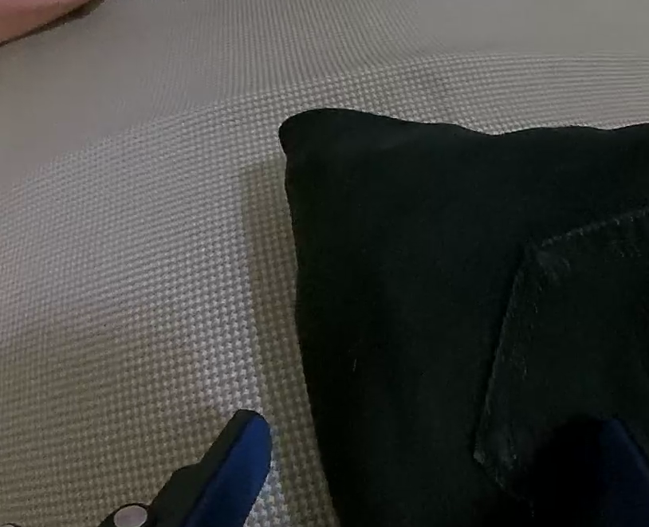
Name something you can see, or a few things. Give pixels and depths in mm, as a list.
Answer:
- beige bed (74, 222): 200 mm

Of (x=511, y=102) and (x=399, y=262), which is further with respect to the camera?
(x=511, y=102)

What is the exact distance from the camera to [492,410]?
0.343 feet

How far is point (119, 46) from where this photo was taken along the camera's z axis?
277 mm

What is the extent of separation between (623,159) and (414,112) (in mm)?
106

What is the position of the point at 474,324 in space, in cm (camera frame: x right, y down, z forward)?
(3.6, 1.5, 11.3)

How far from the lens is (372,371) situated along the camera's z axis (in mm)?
115

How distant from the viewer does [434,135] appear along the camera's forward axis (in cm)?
13.7

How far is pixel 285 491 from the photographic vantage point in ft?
0.439

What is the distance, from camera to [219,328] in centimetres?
16.5

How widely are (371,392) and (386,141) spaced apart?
71mm

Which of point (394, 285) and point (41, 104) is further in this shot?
point (41, 104)

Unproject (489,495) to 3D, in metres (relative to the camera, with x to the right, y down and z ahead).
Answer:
(0.035, 0.053, 0.097)

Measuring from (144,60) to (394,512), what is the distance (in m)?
0.269

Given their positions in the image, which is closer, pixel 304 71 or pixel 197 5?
pixel 304 71

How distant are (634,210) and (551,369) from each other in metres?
0.055

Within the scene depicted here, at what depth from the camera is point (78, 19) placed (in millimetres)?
316

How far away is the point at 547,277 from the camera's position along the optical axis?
0.116 m
